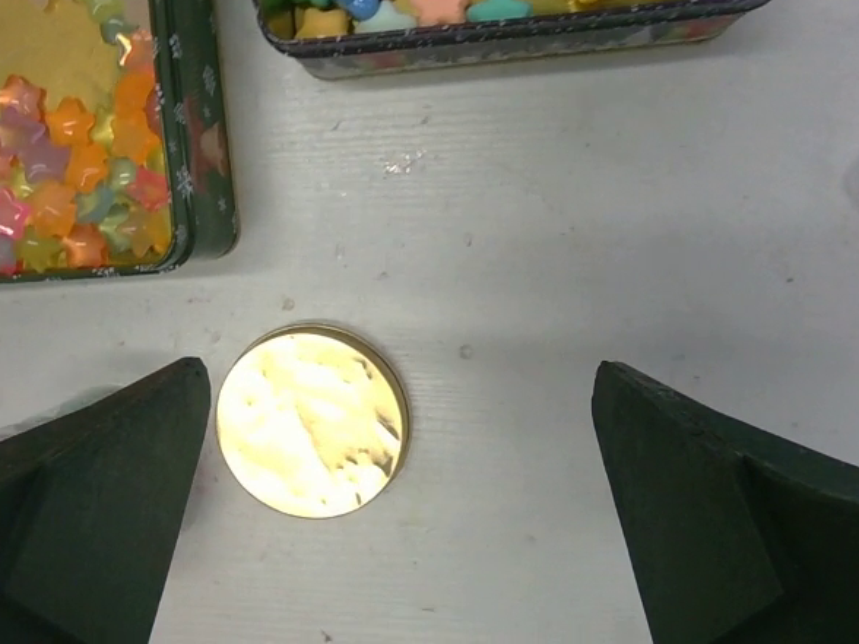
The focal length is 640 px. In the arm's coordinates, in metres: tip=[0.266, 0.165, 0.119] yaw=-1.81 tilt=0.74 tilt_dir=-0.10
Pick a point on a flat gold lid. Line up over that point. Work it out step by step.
Flat gold lid: pixel (313, 419)
Going straight down, the gripper lands at: (440, 298)
Offset right in the picture ~ -0.052 m
Offset up in the picture ~ -0.050 m
Picture right, in the arm's axes = (cos(yaw), sin(yaw)) = (cos(-1.81), sin(-1.81)) = (-0.237, -0.972)
Picture up, in the arm's axes = (-sin(yaw), cos(yaw)) = (0.972, -0.237)
Move = offset right * picture right + offset up * picture up = -0.052 * (-0.237, -0.972) + (-0.050) * (0.972, -0.237) = (-0.036, 0.062) m
Goal = tip + move = (0.266, 0.165) + (-0.036, 0.062) = (0.230, 0.227) m
Length of the move = sqrt((-0.036)**2 + 0.062**2) = 0.072 m
Lined up already (within 0.02 m)? 0.072 >= 0.02, so no
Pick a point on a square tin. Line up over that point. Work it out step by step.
Square tin: pixel (209, 119)
Going straight down, the gripper lands at: (440, 298)
Offset right in the picture ~ -0.089 m
Offset up in the picture ~ 0.072 m
Picture right, in the arm's axes = (cos(yaw), sin(yaw)) = (cos(-1.81), sin(-1.81)) = (-0.237, -0.972)
Picture up, in the arm's axes = (-sin(yaw), cos(yaw)) = (0.972, -0.237)
Move = offset right * picture right + offset up * picture up = -0.089 * (-0.237, -0.972) + 0.072 * (0.972, -0.237) = (0.091, 0.069) m
Goal = tip + move = (0.266, 0.165) + (0.091, 0.069) = (0.357, 0.234) m
Length of the move = sqrt(0.091**2 + 0.069**2) = 0.114 m
Lined up already (within 0.02 m)? 0.114 >= 0.02, so no
